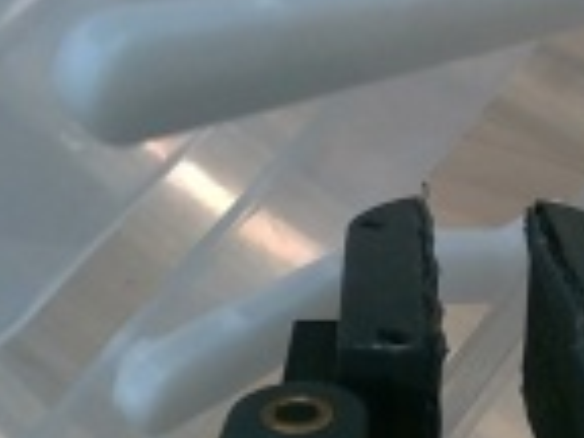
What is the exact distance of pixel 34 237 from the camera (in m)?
0.264

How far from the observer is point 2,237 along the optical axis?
0.267 meters

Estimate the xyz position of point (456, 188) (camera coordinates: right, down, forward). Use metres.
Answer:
(0.045, -0.008, 0.238)

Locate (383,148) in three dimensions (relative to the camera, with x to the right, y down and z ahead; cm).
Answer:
(2.6, -2.0, 24.8)

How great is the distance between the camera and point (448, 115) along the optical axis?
248 millimetres

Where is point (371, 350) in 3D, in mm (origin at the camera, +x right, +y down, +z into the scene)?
(7, 11, 76)

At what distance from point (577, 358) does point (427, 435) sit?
0.015 metres

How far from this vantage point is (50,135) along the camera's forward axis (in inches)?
11.12

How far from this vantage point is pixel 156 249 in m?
0.250

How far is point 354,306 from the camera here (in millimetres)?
83

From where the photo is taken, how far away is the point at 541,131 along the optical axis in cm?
24.0

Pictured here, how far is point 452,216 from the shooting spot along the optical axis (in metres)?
0.234

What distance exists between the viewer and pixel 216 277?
0.240m
